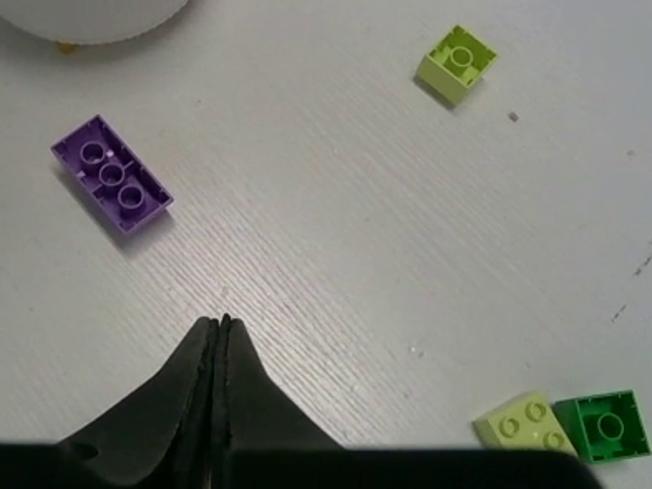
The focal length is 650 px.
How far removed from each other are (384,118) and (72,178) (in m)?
0.182

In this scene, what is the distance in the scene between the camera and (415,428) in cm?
33.5

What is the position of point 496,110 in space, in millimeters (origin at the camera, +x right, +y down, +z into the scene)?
(101, -80, 405)

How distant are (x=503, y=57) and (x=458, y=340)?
18.3cm

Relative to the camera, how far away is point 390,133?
1.272 feet

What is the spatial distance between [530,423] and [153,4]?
0.288 metres

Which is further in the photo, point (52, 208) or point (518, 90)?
point (518, 90)

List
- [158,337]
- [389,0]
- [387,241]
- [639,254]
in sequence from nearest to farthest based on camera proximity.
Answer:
[158,337], [387,241], [639,254], [389,0]

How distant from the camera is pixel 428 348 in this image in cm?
35.0

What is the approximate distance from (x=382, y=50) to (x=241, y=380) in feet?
1.101

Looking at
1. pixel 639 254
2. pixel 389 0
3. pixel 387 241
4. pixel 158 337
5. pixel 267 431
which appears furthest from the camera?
pixel 389 0

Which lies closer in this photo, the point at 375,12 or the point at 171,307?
the point at 171,307

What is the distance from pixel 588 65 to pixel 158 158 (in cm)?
27.2

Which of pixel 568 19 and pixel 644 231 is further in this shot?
pixel 568 19

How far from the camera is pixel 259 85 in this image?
0.383m

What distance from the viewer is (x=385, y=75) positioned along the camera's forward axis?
1.311 ft

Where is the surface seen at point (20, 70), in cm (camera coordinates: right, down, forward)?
(-17.6, -10.1, 36.0)

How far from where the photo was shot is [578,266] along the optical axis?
0.381 meters

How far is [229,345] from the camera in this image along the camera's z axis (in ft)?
0.409

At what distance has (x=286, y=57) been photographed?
392 mm

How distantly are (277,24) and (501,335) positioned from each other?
0.224 m

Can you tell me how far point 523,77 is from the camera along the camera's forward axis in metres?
0.416

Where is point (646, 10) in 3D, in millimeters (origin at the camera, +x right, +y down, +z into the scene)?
(206, -151, 449)
